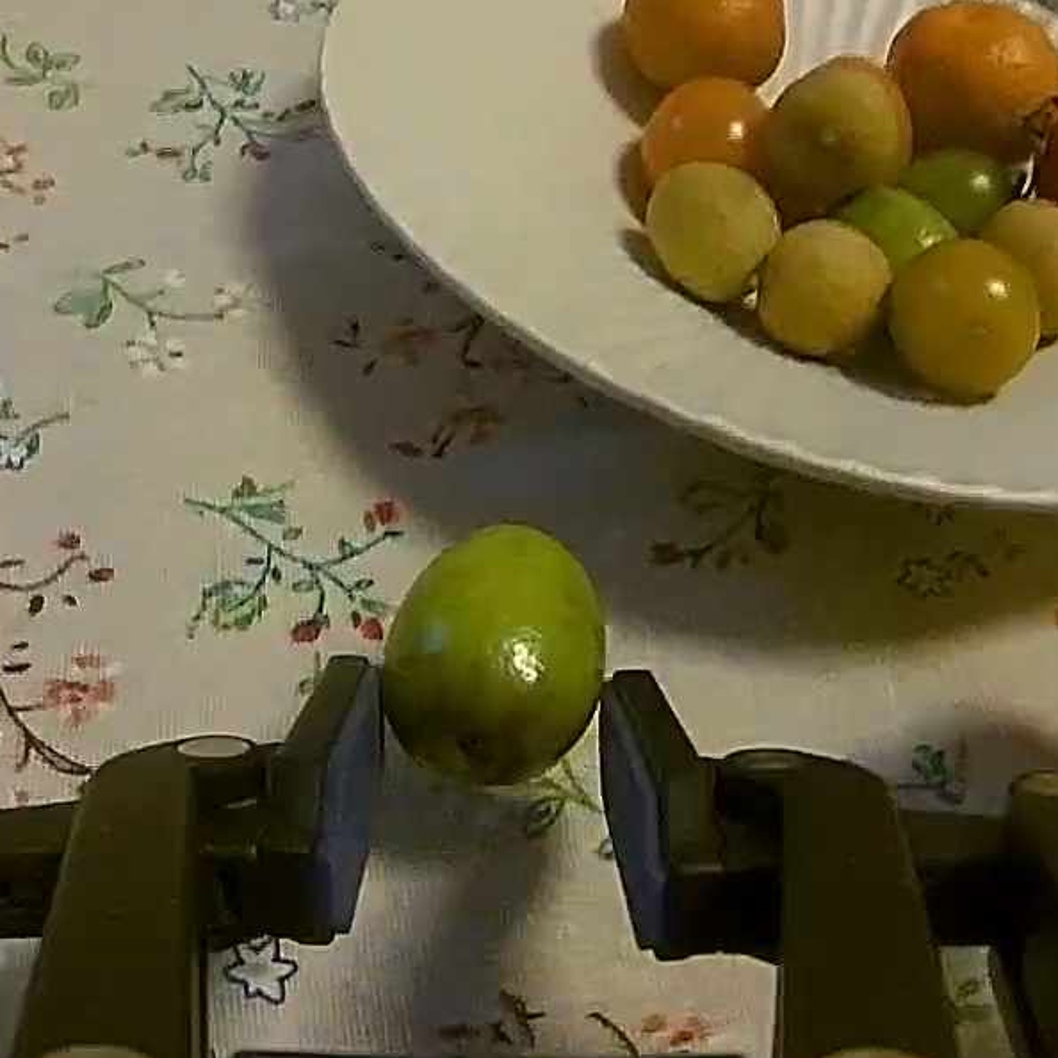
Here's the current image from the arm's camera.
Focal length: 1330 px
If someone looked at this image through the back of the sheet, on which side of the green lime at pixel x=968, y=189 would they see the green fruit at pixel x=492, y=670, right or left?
right

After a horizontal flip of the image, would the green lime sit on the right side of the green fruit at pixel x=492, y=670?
no

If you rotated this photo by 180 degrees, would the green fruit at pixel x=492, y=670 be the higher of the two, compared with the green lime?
yes

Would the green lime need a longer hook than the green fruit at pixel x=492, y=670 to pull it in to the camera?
yes

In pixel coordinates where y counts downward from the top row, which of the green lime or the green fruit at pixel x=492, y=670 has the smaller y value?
the green lime

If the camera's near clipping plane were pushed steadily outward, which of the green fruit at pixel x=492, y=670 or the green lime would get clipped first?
the green fruit

